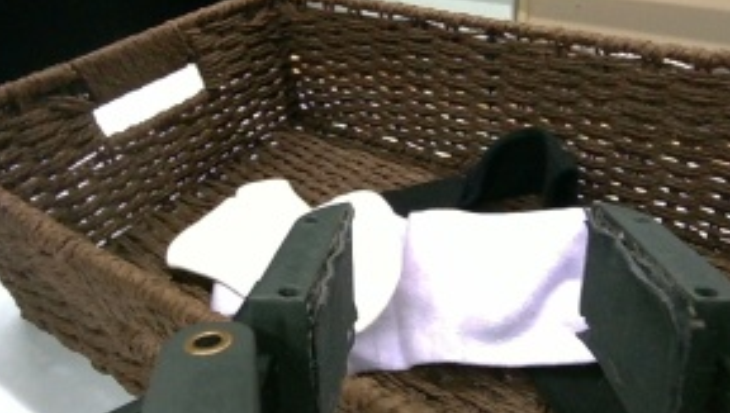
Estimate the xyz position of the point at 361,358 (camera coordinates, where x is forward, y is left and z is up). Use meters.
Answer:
(0.267, 0.001, -0.073)

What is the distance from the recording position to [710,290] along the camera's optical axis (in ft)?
0.225

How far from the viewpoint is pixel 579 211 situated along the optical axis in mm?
269

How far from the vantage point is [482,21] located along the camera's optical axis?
339 mm

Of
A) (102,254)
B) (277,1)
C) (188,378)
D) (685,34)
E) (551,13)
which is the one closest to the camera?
(188,378)

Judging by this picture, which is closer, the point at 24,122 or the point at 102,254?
the point at 102,254

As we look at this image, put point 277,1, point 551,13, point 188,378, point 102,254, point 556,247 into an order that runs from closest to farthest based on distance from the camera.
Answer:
point 188,378, point 102,254, point 556,247, point 277,1, point 551,13

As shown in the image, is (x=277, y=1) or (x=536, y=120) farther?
(x=277, y=1)

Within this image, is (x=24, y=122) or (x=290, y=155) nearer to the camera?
(x=24, y=122)

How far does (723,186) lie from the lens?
0.295 metres

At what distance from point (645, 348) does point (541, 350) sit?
0.580ft

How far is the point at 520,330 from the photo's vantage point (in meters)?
0.252

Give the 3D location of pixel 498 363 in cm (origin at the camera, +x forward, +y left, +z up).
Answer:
(24.5, -6.1, -7.1)

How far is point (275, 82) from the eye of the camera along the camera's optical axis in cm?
45.7

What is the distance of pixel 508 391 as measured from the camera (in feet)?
0.827

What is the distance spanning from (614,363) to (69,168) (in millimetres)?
331

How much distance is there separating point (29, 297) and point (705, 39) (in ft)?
4.676

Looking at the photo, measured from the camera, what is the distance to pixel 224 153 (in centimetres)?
43.4

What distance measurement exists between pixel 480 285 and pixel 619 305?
0.579 feet

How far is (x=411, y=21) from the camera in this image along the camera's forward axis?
370 mm

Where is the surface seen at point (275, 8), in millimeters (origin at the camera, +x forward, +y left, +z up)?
(434, 68, 152)

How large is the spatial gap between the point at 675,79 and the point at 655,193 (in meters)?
0.074

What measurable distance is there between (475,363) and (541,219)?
0.081 meters
